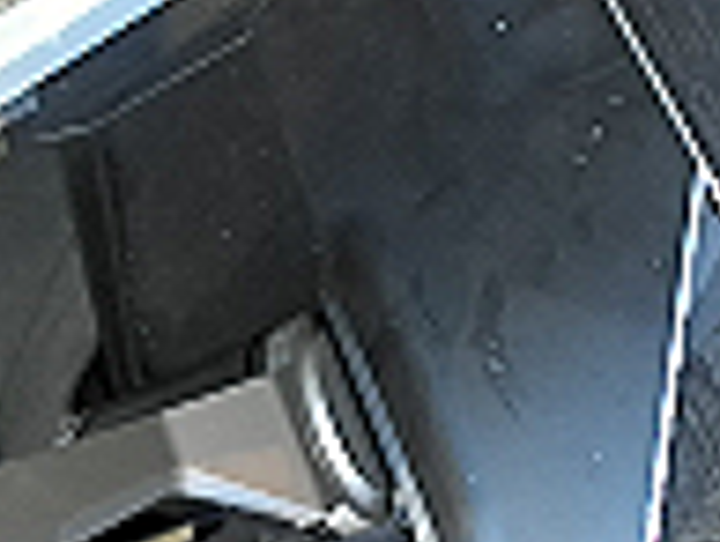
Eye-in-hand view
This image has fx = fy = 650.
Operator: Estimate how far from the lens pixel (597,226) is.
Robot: Measured from the camera, pixel (597,226) is 0.382 m away.
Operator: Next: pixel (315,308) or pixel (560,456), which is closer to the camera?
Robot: For pixel (315,308) versus pixel (560,456), closer to the camera is pixel (560,456).
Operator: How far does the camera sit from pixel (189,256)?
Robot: The camera sees pixel (189,256) at a depth of 0.510 m.
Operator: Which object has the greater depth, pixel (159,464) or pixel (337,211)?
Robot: Of pixel (159,464) and pixel (337,211), the camera is farther from pixel (337,211).
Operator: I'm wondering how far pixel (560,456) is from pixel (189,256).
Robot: The distance of pixel (189,256) from pixel (560,456) is about 0.308 m.
